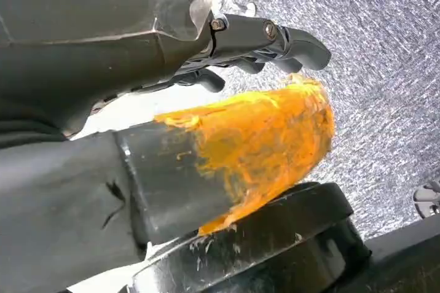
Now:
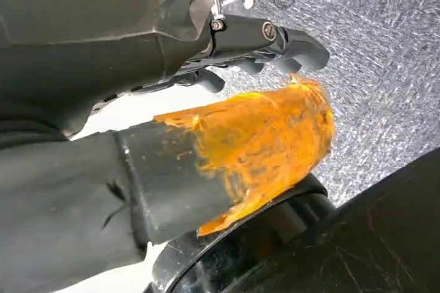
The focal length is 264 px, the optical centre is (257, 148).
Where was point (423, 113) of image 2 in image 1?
[437, 113]
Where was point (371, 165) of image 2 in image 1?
[367, 153]
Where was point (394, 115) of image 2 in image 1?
[406, 107]
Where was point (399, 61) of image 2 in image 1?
[428, 50]
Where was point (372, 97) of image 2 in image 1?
[387, 84]
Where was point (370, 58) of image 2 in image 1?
[398, 39]
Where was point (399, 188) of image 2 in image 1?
out of view
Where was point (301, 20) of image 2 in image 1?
out of view
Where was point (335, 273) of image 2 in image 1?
out of view
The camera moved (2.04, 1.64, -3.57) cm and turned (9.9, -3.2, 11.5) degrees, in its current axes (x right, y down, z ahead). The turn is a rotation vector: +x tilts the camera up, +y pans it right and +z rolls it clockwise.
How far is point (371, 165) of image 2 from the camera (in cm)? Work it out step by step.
Match in image 1: (367, 153)
Lens distortion: small
Without the rotation = (367, 153) rotated by (-9.9, 3.2, -11.5) degrees = (389, 175)
Parallax in x = 389 - 371 = 18 px
Pixels from centre = 389 - 257 = 132 px
Depth = (focal length * move right - pixels from centre * move ahead) / parallax = (264 * 2.04 - 132 * (-3.57)) / 18 = (538.56 - (-471.24)) / 18 = 1009.8 / 18 = 56.1 cm
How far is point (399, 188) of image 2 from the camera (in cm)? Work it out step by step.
Match in image 1: out of view, so can't triangulate
Depth by eye: about 11.2 cm
